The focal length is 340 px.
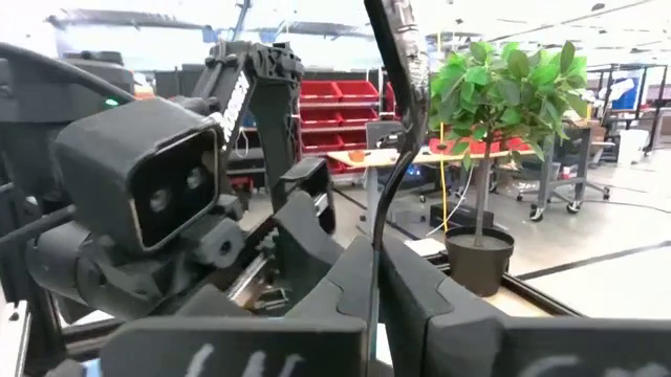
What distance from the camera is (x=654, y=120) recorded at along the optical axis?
4.242m

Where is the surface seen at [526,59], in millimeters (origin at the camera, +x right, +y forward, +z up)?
(243, 429, 167)

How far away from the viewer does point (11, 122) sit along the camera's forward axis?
15.0 cm

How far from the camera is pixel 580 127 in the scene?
3167mm

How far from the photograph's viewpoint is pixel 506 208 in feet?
11.909

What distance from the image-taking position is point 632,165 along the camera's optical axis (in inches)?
173.68

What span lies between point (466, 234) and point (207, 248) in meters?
0.575

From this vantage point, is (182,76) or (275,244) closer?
(275,244)

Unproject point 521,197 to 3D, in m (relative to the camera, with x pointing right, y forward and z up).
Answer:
(2.078, 3.785, -0.084)

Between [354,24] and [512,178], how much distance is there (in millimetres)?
2871

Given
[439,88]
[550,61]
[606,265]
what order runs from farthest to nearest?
[606,265] → [439,88] → [550,61]

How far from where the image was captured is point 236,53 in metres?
0.335

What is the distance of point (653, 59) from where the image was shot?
4387mm

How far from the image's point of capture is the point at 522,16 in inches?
179.94

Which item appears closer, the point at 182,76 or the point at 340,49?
the point at 182,76

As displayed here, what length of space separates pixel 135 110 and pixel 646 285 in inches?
115.55

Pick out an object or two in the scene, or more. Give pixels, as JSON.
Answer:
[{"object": "thin dark stem", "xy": [380, 209]}]

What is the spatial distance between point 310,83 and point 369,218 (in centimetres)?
201.8
